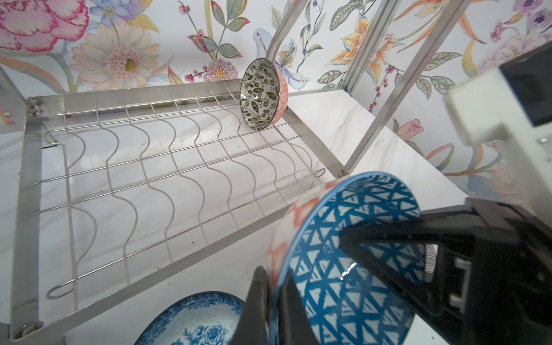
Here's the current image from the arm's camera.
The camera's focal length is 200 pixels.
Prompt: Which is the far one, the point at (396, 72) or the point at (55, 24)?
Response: The point at (396, 72)

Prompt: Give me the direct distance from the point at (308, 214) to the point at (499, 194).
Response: 65.5 cm

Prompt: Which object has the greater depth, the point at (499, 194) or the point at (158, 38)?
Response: The point at (499, 194)

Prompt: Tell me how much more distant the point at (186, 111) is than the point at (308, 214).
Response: 28.7 cm

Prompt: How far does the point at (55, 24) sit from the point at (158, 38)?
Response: 13.5 cm

